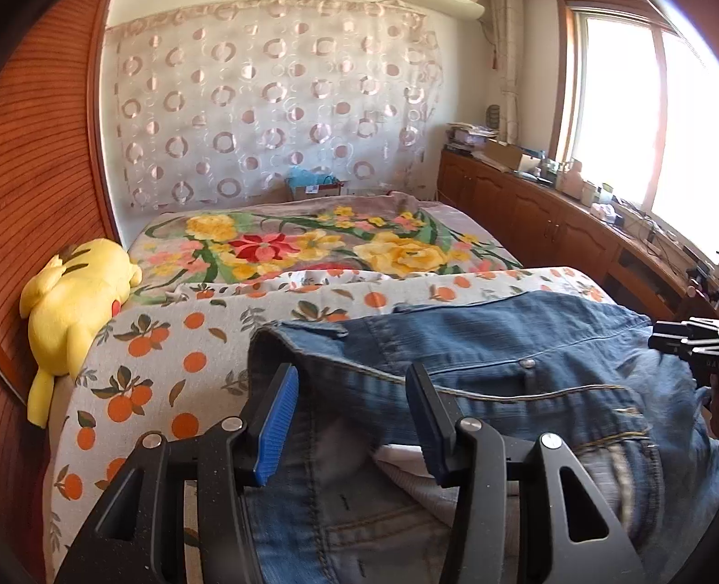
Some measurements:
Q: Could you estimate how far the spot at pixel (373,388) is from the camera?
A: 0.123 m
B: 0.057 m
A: A
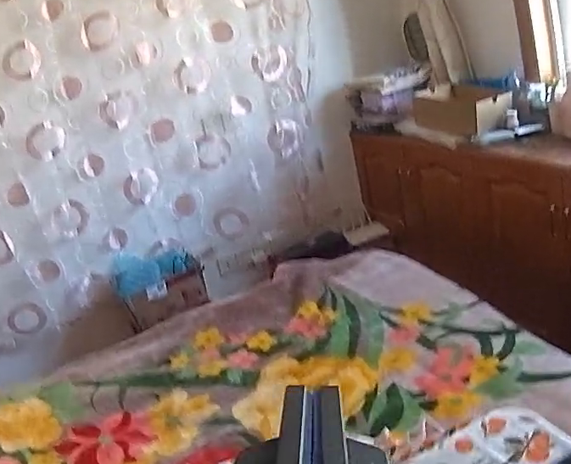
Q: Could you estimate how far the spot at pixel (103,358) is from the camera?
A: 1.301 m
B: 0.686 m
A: A
